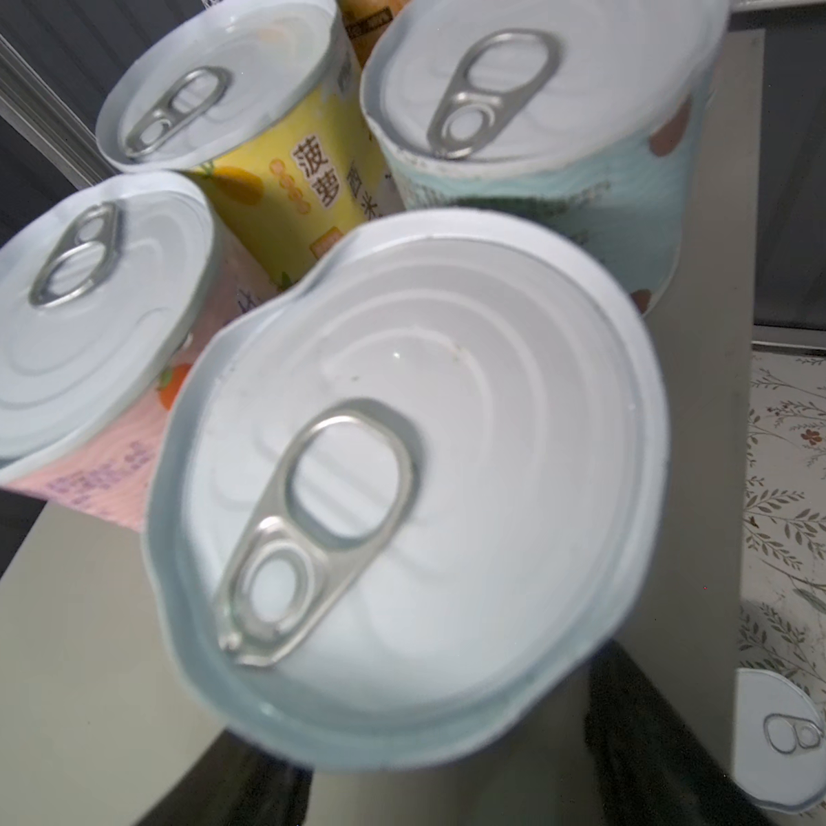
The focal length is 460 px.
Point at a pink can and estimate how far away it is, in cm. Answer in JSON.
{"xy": [57, 343], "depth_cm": 9.8}
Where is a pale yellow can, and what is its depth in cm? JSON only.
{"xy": [297, 168], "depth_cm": 12.4}
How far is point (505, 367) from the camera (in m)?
0.065
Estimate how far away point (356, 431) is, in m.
0.068
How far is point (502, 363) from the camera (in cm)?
6.6
